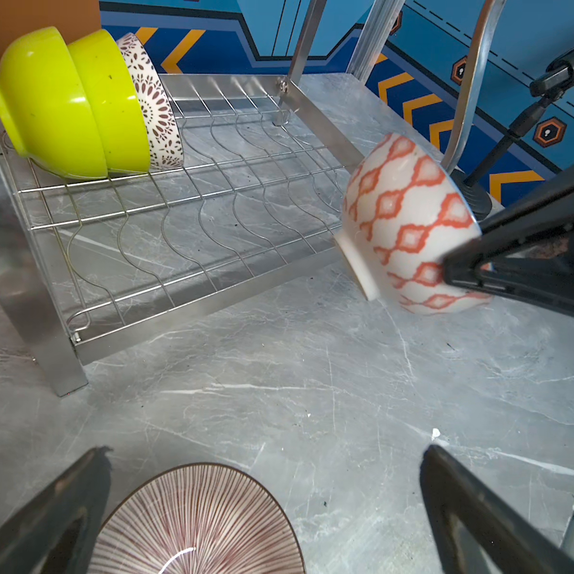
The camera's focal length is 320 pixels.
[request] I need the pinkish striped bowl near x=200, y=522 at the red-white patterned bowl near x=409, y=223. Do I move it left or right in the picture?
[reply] Right
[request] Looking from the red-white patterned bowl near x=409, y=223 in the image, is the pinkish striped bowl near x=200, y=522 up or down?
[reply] Down
